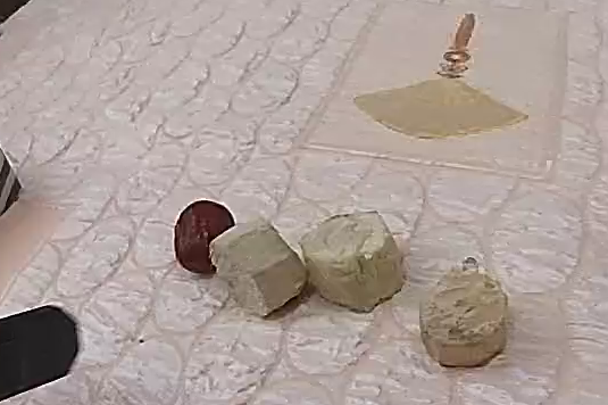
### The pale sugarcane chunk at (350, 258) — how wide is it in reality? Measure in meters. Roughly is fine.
I'd say 0.03 meters.

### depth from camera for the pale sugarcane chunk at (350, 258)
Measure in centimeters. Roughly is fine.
Estimated at 21 centimeters.

